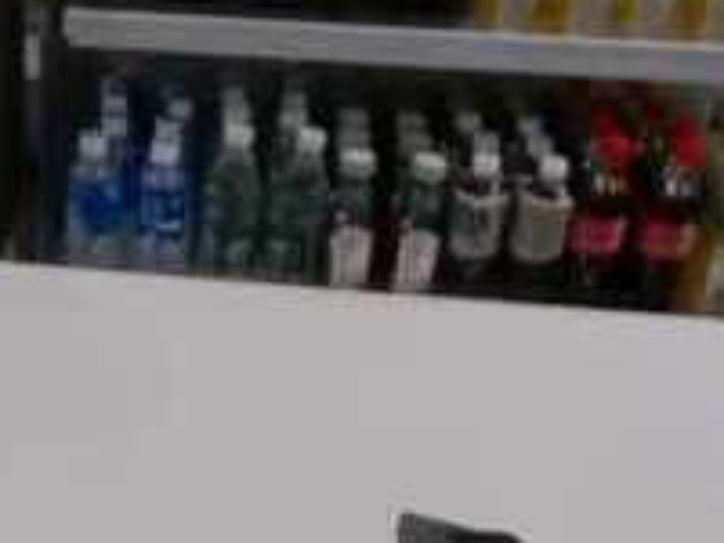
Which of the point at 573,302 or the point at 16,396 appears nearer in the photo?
the point at 16,396

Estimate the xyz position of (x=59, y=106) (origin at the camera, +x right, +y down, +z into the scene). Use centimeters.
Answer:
(-33.2, -18.1, 128.5)

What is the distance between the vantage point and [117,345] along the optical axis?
1.797 ft

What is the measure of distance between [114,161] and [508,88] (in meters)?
0.530

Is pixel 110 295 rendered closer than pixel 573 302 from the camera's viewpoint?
Yes

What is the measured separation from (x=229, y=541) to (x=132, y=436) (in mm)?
73

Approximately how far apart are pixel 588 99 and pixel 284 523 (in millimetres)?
1154

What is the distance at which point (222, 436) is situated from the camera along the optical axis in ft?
1.644

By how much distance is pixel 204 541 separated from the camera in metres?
0.443

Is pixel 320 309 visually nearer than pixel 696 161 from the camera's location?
Yes

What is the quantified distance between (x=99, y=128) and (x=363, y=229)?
33.9cm

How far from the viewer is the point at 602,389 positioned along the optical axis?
1.900 ft

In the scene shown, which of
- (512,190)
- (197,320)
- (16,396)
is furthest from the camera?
(512,190)

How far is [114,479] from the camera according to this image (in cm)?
46.3

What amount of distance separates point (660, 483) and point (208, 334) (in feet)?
0.680

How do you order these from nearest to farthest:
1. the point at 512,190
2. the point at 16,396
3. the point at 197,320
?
the point at 16,396 → the point at 197,320 → the point at 512,190

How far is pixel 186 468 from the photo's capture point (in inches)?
18.80

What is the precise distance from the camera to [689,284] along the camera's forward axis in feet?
4.787

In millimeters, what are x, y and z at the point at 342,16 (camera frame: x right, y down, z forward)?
(-26, -271, 1301)

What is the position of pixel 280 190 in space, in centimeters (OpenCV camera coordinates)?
(-9.6, -9.1, 136.4)

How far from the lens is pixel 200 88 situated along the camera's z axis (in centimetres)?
151.7

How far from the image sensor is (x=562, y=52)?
4.317ft

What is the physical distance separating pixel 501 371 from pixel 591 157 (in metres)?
0.864
